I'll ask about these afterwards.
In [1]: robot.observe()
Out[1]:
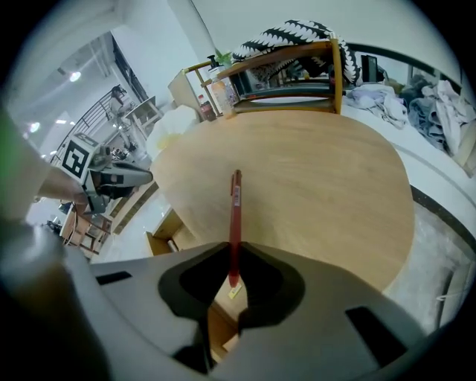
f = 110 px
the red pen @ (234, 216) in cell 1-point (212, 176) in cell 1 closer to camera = the red pen @ (234, 216) in cell 1
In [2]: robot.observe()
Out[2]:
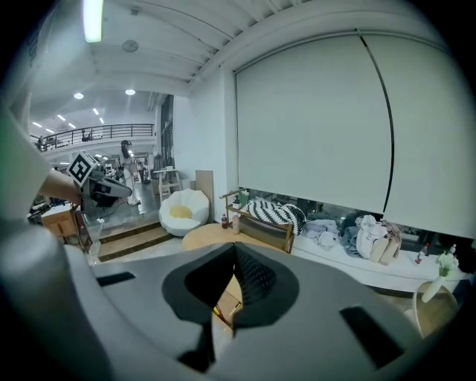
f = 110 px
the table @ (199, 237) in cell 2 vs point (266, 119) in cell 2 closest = the table @ (199, 237) in cell 2
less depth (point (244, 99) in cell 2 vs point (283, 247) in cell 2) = point (283, 247) in cell 2
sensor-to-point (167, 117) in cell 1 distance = 1.329 m
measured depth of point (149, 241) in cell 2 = 1.343 m
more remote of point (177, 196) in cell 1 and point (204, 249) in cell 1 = point (177, 196) in cell 1
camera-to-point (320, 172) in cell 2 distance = 0.923 m
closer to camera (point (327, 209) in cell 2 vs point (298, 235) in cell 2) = point (298, 235) in cell 2
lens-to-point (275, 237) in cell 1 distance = 0.134 m
